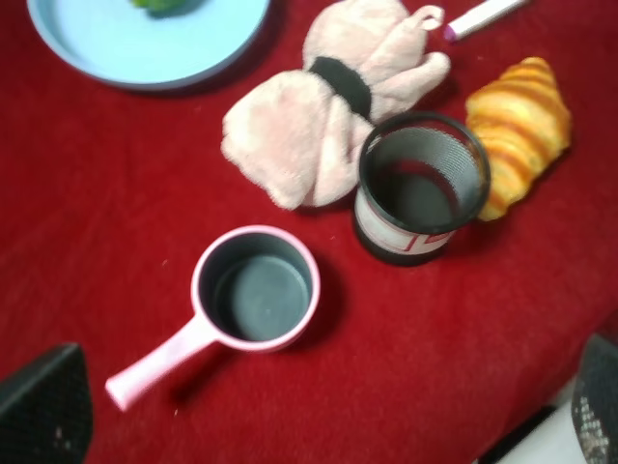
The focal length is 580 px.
What's the z-distance of the plate at (116, 48) from the camera? Measure in mm. Just the number. Don't guess: give skip if it isn't shown. Answer: 515
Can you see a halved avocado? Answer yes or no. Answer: No
Please determine how far apart the surface at (394, 435) and the surface at (223, 370) are. Measure in mm. Just the number. Answer: 134
i need the depth for the surface at (205, 317)
Measure in mm. Just the number. Answer: 395
